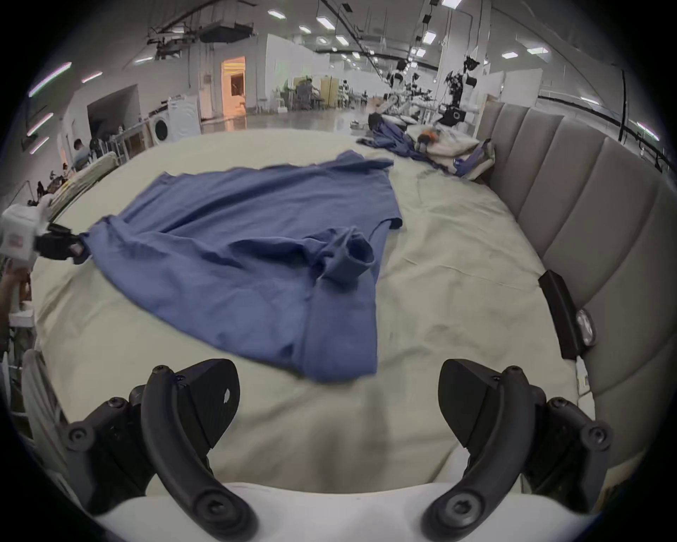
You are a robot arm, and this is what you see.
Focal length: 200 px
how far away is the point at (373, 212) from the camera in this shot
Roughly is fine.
about 12 inches
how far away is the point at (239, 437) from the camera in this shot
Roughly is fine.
about 4 inches
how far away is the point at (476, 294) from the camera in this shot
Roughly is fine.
about 9 inches
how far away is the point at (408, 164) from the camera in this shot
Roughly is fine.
about 21 inches
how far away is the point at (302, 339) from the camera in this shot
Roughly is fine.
about 6 inches
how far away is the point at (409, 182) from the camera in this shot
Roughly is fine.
about 16 inches
